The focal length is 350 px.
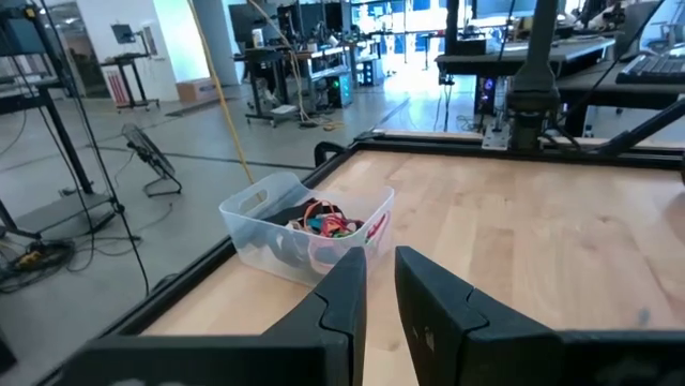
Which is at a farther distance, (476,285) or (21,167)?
(21,167)

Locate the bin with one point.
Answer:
(305,229)

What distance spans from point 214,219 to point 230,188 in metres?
0.526

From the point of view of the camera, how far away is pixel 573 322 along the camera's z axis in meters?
0.324

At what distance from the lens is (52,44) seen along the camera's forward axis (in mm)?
1980

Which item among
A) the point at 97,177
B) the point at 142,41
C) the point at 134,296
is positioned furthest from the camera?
the point at 142,41

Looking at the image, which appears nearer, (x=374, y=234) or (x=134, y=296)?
(x=374, y=234)

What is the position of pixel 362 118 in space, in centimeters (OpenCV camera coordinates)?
(20.1, -91.7, 410.3)

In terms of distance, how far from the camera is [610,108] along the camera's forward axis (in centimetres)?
106.6

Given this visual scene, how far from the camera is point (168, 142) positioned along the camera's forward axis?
4202mm

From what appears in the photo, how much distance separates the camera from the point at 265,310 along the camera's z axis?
1.222 feet

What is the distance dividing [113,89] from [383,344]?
671.9 cm

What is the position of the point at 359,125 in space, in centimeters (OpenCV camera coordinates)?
(15.2, -77.1, 382.1)

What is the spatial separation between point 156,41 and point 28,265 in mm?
4519

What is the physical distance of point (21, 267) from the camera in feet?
6.523

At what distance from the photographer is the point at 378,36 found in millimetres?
4838

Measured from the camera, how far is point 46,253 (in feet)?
6.883

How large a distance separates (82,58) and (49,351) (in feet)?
18.648
